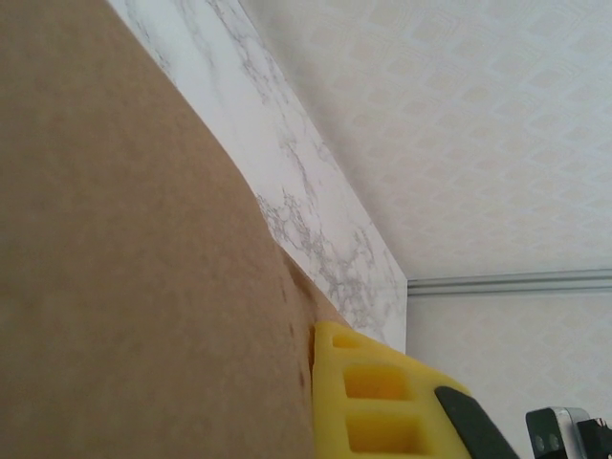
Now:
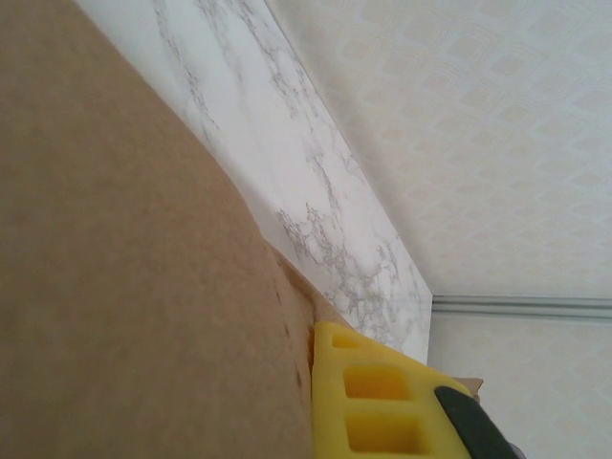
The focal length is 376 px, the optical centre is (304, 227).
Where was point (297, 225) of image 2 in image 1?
[275, 210]
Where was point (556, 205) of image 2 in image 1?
[518, 182]
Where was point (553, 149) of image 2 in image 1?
[513, 128]
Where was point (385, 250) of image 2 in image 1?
[360, 235]
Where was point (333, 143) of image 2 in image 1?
[305, 130]
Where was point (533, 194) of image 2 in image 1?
[496, 173]
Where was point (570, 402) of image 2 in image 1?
[539, 370]
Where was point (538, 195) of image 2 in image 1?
[502, 174]
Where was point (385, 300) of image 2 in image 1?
[363, 285]
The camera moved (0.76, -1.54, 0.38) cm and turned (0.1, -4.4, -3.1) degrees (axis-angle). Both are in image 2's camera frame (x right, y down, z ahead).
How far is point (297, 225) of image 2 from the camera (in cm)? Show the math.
Same point in image 1: (275, 210)
Lens distortion: small
Corrected for the turn = (275, 210) rotated by (-0.1, 4.4, 3.1) degrees = (305, 210)
Disparity in y = 210 - 225 = -15 px
Pixels from centre = 210 - 227 = -17 px
Depth = (focal length × move down - pixels from centre × move ahead) / disparity = (376 × (-1.54) - (-17) × 0.38) / (-15) = (-579.04 - (-6.46)) / (-15) = -572.58 / (-15) = 38.2 cm
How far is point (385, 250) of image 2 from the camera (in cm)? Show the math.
Same point in image 1: (360, 235)
Lens distortion: small
Corrected for the turn = (360, 235) rotated by (-0.1, 4.4, 3.1) degrees = (389, 240)
Disparity in y = 240 - 250 = -10 px
Pixels from centre = 240 - 227 = 13 px
Depth = (focal length × move down - pixels from centre × move ahead) / disparity = (376 × (-1.54) - 13 × 0.38) / (-10) = (-579.04 - 4.94) / (-10) = -583.98 / (-10) = 58.4 cm
